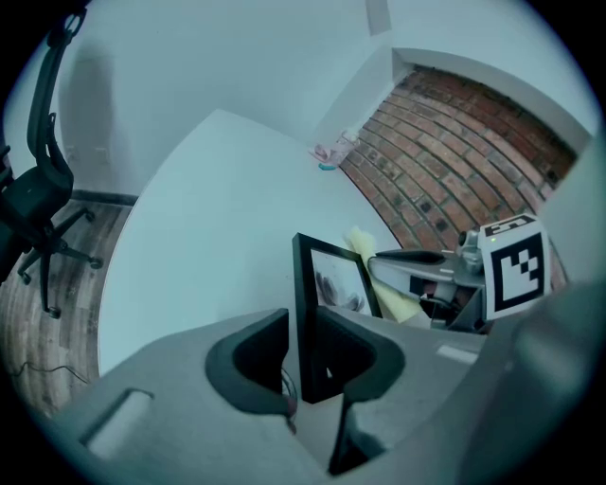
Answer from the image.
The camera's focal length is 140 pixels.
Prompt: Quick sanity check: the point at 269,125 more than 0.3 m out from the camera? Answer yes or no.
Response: yes

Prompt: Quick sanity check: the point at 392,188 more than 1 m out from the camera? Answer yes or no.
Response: no

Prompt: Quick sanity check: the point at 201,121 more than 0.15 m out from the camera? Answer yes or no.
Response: yes

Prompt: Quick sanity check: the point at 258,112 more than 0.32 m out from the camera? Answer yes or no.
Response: yes

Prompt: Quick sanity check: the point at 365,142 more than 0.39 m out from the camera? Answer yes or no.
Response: yes

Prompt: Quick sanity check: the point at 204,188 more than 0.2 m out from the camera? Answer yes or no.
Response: no

